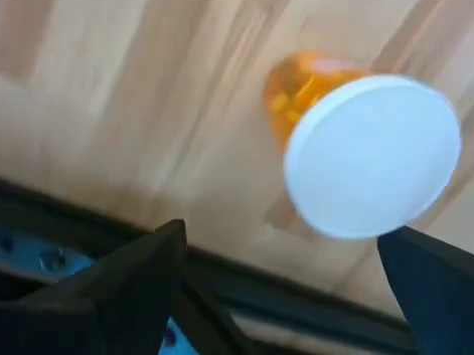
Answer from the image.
Which side of the frame, right or left, would you cut away to lose the white cap near column 373, row 155 while keeping the upright orange medicine bottle near column 298, row 85?
A) right
B) left
A

Which sideways nudge to the upright orange medicine bottle near column 298, row 85 is the risky one with the white cap near column 373, row 155 nearby, right or left from the camera's view?
A) left
B) right
B

